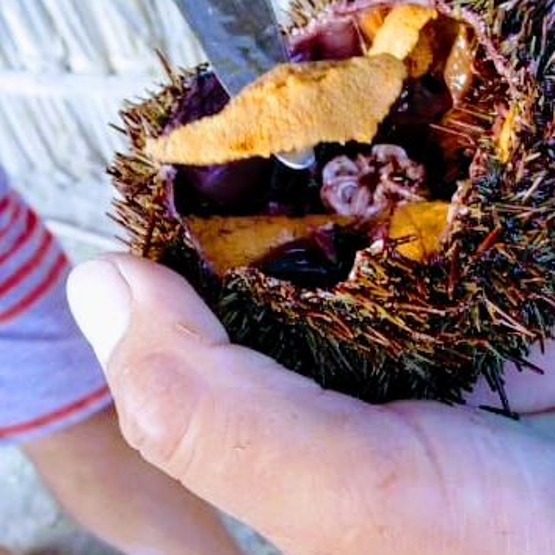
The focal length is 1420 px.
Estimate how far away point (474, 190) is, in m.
0.232
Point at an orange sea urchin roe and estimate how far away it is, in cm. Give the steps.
Location: (290, 113)
Edges: (149, 154), (403, 79)
Apparent size = √((403 − 149)² + (154 − 79)²) = 265 px
Actual size ≈ 4.4 cm
Depth = focal length × actual size ÷ apparent size = 1420 × 4.4 ÷ 265 = 23.6 cm
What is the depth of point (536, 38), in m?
0.241
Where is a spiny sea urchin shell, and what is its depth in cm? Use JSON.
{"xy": [406, 193], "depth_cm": 24.8}
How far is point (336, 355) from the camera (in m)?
0.241
